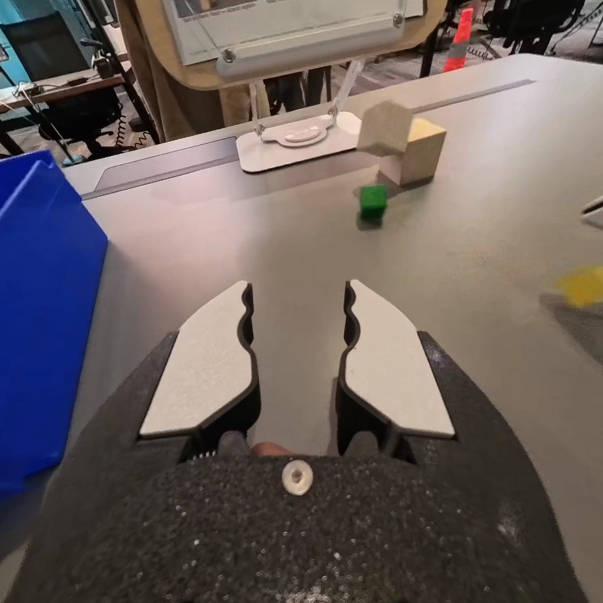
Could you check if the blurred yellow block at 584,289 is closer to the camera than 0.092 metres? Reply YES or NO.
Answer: NO
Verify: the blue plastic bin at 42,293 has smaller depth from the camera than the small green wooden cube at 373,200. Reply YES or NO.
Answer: YES
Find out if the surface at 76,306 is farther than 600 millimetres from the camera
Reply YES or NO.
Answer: NO
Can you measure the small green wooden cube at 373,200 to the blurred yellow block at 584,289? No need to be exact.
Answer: I'd say 19 centimetres.
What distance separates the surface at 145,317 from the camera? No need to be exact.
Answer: Approximately 24 centimetres.
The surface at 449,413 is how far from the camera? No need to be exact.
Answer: It's about 6 centimetres away.
